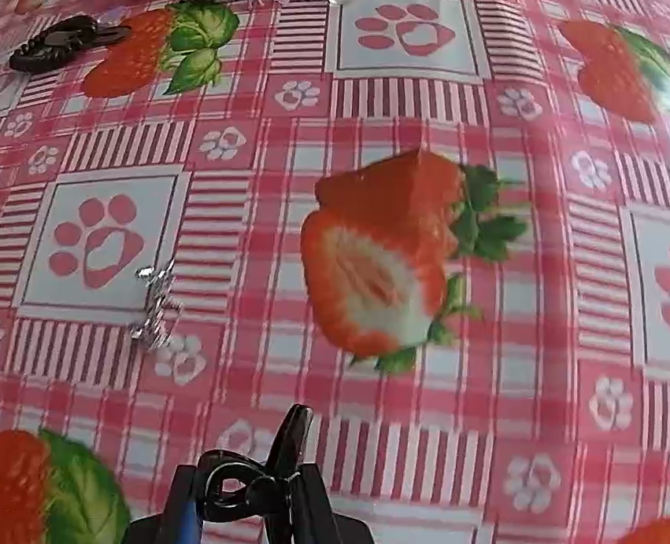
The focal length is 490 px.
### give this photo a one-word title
tablecloth

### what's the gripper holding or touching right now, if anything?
it seems to have a shiny black looped thing between its jaws.

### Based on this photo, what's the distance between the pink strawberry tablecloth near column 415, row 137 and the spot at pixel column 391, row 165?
about 1.8 cm

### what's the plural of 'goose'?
it's 'geese'

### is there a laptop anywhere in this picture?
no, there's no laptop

